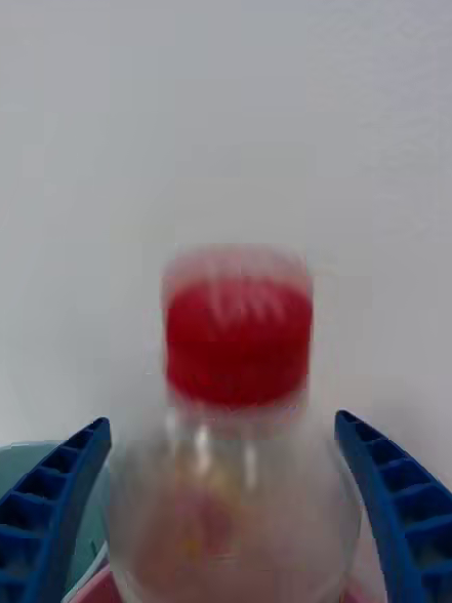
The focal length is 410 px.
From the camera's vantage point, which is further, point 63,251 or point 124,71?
point 63,251

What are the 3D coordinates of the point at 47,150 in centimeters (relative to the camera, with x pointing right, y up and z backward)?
(-12.0, 10.2, -27.1)

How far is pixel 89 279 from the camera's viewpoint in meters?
0.288

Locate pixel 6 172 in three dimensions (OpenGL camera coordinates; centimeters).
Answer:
(-17.0, 9.9, -30.9)

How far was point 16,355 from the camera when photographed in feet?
1.287

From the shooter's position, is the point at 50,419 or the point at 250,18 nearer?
the point at 250,18

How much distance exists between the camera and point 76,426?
37.1 cm

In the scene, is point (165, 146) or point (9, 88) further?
point (9, 88)

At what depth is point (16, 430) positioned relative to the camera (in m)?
0.435

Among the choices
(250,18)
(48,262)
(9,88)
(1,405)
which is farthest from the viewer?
(1,405)

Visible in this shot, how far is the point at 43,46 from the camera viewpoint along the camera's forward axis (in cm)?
24.2

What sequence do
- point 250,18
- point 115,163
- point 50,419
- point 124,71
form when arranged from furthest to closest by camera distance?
point 50,419 > point 115,163 > point 124,71 > point 250,18

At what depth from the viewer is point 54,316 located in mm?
335

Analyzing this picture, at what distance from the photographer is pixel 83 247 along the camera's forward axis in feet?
0.919

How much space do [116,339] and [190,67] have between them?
18.1 centimetres

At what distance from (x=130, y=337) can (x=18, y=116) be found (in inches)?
6.80

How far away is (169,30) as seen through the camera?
191 mm

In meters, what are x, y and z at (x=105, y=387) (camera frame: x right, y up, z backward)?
(-0.097, -0.069, -0.321)

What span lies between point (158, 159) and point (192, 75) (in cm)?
4.4

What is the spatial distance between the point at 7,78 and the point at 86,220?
11.2 cm

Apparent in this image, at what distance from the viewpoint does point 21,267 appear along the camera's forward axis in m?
0.341

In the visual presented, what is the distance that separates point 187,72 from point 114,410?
0.809 feet

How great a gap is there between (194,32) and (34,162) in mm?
158
